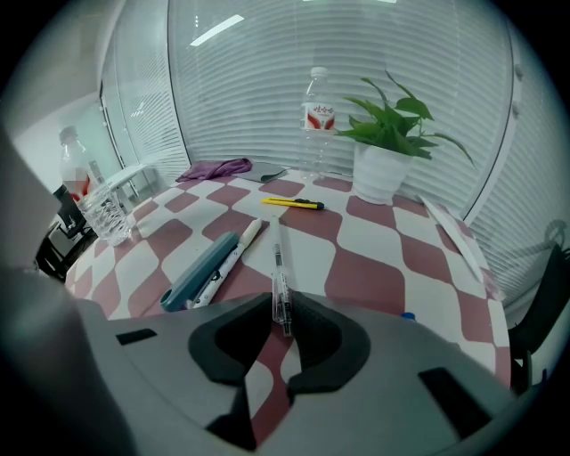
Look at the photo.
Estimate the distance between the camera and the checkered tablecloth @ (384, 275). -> About 11.9cm
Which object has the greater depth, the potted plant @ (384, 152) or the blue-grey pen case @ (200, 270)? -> The potted plant
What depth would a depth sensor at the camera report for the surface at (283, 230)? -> About 17.7cm
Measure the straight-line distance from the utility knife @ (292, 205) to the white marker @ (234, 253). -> About 11.9cm
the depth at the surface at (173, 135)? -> About 49.0cm
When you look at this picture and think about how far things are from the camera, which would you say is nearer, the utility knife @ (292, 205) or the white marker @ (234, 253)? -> The white marker
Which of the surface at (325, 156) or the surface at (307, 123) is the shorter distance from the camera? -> The surface at (307, 123)
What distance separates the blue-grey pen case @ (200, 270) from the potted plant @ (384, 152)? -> About 26.7cm
